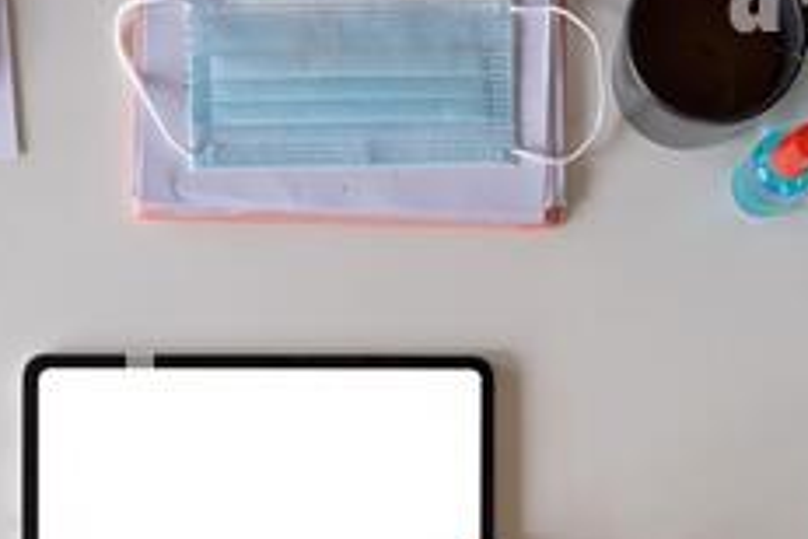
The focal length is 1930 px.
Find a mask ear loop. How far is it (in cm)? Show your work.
Position in the image: (134, 75)
Opposite edges: (131, 1), (187, 159)
Size in pixels = sqrt((187 - 131)^2 + (159 - 1)^2) = 168 px
True size: about 8.8 cm
Distance = focal length * true size / size in pixels = 1930 * 8.8 / 168 = 101.1 cm
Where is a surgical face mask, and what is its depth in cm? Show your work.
Position in the image: (344, 75)
Opposite edges: (127, 71), (599, 54)
Size in pixels = sqrt((599 - 127)^2 + (71 - 54)^2) = 472 px
True size: about 24.7 cm
Distance = focal length * true size / size in pixels = 1930 * 24.7 / 472 = 101.0 cm
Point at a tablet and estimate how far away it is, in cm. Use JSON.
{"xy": [250, 519], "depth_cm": 100.5}
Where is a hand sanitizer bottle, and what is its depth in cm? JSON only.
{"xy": [781, 169], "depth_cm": 97.6}
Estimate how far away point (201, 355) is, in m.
1.006
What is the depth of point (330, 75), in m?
1.006
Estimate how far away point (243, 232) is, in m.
1.014
